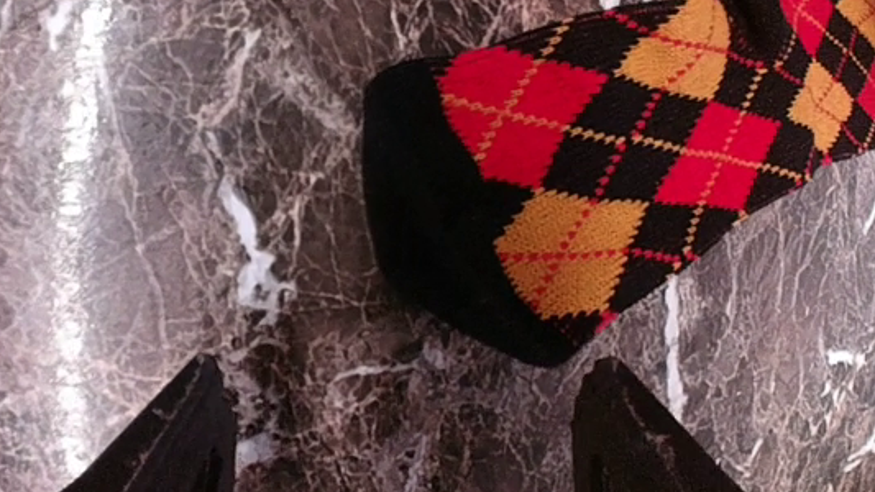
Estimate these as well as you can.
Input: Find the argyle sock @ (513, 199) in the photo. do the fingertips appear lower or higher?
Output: The fingertips are lower in the photo.
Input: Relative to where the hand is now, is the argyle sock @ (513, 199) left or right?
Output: Right for the argyle sock @ (513, 199).
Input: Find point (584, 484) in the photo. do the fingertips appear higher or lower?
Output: The fingertips are higher in the photo.
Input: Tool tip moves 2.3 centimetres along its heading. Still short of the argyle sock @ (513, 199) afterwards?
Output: Yes
